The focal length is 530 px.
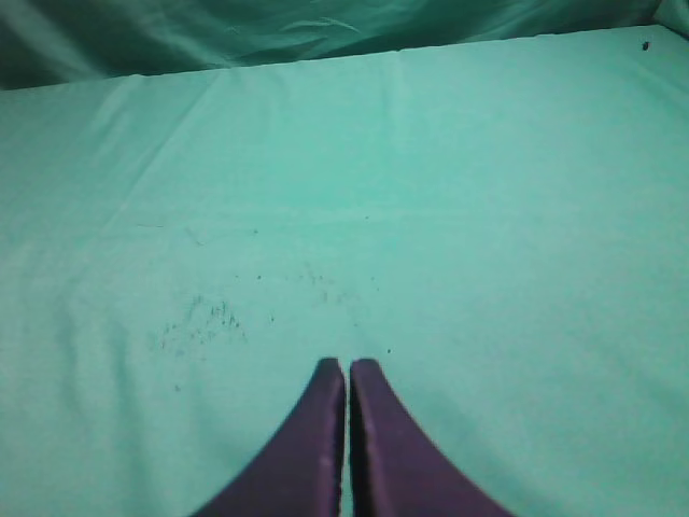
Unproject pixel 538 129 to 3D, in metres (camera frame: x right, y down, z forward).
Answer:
(0.165, -0.094, 0.456)

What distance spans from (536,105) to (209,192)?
30.8 cm

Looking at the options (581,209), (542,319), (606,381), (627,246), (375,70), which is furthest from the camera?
(375,70)

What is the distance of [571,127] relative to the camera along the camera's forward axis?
1.477 feet

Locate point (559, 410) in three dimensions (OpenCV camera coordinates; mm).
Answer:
(100, 81, 251)

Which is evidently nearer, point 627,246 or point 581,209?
point 627,246

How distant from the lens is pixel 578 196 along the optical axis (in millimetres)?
375

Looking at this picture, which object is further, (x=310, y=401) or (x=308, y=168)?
(x=308, y=168)

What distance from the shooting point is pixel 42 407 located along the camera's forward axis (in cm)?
29.9

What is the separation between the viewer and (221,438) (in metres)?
0.27

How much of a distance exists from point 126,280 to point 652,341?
0.33m

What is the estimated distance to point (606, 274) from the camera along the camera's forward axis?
314 mm

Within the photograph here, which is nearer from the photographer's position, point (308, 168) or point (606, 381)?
point (606, 381)

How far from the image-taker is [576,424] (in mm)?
244

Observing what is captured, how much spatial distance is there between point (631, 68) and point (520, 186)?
238 millimetres

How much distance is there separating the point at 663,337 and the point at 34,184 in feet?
1.77

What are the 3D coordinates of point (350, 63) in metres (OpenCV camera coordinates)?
(0.004, -0.215, 0.646)

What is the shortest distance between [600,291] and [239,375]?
210 mm

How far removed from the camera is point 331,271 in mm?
352

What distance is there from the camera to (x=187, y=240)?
0.41m

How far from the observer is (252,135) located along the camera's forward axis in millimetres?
533

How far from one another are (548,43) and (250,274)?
450mm

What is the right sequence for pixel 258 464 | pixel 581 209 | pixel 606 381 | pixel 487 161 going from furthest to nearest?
pixel 487 161 → pixel 581 209 → pixel 606 381 → pixel 258 464
